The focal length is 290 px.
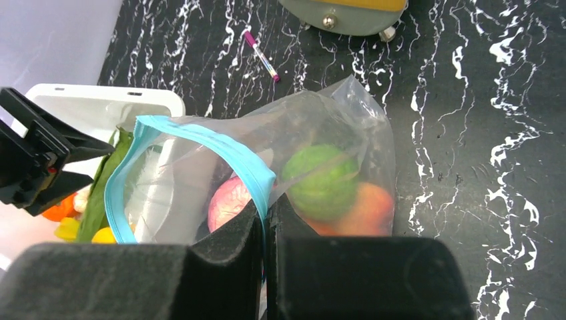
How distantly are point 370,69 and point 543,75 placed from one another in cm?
21.9

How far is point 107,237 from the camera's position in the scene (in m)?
0.480

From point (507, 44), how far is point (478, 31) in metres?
0.042

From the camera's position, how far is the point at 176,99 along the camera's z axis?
0.401 meters

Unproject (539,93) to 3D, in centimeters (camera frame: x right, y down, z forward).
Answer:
(32.4, -8.8, 36.2)

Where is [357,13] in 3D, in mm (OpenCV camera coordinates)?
(103, -209, 401)

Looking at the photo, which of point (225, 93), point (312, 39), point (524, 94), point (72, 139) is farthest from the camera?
point (225, 93)

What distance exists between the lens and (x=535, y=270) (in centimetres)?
31.8

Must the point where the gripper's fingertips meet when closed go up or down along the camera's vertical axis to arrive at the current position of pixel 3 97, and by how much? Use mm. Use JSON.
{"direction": "up", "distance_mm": 85}

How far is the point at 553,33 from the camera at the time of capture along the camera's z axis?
1.227 ft

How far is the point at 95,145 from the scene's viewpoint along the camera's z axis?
352mm

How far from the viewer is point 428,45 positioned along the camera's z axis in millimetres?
434

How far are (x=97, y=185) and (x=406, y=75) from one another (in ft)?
1.887

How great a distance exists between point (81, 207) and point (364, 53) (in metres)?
0.608

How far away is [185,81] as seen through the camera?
615 mm

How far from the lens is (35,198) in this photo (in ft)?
1.016

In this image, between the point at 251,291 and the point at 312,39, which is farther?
the point at 312,39

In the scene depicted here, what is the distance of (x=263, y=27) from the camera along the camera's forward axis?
57.1cm

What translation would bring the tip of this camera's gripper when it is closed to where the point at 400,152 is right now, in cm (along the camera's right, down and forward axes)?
(17.4, -3.2, 25.8)

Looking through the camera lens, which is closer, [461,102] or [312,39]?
[461,102]

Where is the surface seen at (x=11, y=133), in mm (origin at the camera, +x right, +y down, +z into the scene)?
(-273, -29, 287)

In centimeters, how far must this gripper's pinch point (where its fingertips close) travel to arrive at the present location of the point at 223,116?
42.6

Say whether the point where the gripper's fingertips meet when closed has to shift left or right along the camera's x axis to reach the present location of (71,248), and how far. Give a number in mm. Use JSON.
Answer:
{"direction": "left", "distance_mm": 16}

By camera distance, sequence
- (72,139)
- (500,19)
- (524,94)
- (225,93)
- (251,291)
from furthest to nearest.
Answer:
(225,93)
(500,19)
(524,94)
(72,139)
(251,291)

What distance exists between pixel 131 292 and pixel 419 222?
0.401 m

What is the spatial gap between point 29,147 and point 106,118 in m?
0.299

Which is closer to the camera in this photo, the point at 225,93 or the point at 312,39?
the point at 312,39
